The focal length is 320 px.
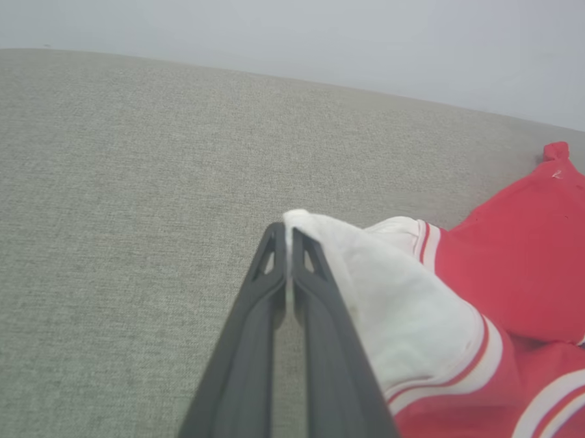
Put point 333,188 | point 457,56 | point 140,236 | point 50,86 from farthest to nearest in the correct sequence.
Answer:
point 457,56 > point 50,86 > point 333,188 > point 140,236

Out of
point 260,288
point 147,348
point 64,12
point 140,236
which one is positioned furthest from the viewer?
point 64,12

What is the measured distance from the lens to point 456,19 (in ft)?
1.701

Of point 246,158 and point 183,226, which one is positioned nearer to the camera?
point 183,226

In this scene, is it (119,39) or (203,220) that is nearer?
(203,220)

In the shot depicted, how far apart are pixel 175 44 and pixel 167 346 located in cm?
54.1

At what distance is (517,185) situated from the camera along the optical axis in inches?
11.65

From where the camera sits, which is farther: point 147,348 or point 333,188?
point 333,188

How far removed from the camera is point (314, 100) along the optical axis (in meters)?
0.372

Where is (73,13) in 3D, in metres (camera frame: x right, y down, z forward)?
(-0.358, -0.336, 0.498)

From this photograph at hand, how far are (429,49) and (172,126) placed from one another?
504 millimetres

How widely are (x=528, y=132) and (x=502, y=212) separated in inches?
9.62

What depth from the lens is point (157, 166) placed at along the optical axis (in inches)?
9.53

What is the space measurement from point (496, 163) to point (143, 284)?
1.150 ft

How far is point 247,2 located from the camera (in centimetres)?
49.5

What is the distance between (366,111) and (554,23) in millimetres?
470

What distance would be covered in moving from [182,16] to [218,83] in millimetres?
240

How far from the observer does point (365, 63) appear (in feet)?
1.865

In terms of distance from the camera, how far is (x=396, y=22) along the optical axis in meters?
0.520

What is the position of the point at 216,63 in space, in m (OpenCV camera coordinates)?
(-0.136, -0.279, 0.560)

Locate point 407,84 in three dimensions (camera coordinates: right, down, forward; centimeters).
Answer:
(22.5, -26.4, 59.8)

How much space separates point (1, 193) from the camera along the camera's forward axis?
20.5 centimetres

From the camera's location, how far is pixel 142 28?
1.697ft
